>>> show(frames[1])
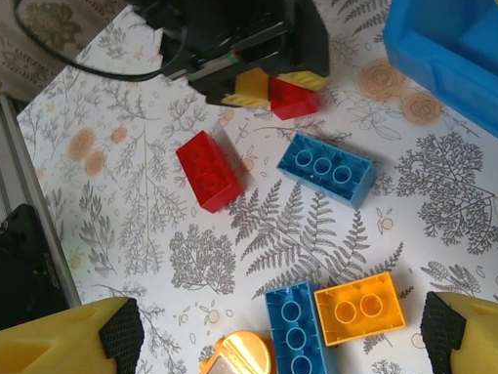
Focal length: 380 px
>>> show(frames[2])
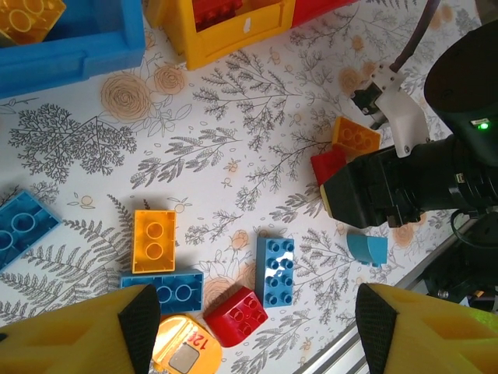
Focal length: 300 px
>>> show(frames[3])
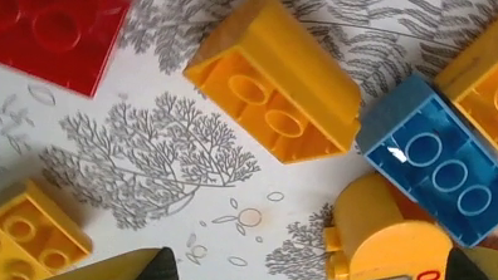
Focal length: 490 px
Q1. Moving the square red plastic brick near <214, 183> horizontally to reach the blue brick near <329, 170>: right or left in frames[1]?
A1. right

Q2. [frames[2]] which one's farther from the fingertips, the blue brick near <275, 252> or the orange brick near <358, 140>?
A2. the orange brick

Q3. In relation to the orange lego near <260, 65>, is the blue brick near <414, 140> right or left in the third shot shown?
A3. right

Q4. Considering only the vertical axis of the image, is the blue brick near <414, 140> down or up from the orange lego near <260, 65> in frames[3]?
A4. down

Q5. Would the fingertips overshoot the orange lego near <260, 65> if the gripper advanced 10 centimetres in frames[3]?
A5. yes

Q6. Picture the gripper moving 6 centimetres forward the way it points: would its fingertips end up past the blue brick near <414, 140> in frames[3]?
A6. no

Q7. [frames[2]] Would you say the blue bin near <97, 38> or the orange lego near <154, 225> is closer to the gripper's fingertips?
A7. the orange lego

